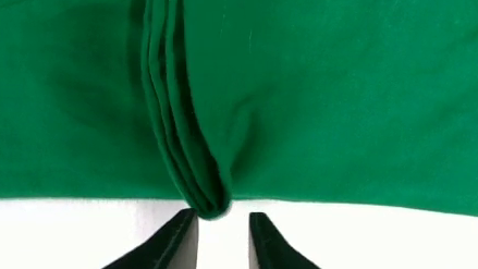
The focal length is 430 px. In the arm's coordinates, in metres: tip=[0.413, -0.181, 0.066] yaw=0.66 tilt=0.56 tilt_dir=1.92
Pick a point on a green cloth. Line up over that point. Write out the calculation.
Green cloth: at (343, 52)
Going straight down, the gripper lands at: (217, 197)
Gap right in the image ≈ 0.049 m
Gap up in the image ≈ 0.055 m
Image right, in the arm's axes = (cos(yaw), sin(yaw)) = (cos(0.66), sin(0.66)) = (0.790, 0.613)
Image up, in the arm's axes = (-sin(yaw), cos(yaw)) = (-0.613, 0.790)
Move = gap right * image right + gap up * image up = 0.049 * (0.790, 0.613) + 0.055 * (-0.613, 0.790) = (0.005, 0.073) m
Goal = tip + move = (0.413, -0.181) + (0.005, 0.073) = (0.418, -0.108) m
Length of the move = sqrt(0.005^2 + 0.073^2) = 0.073 m
Lined up to begin with (within 0.02 m)? 0.073 >= 0.02, so no
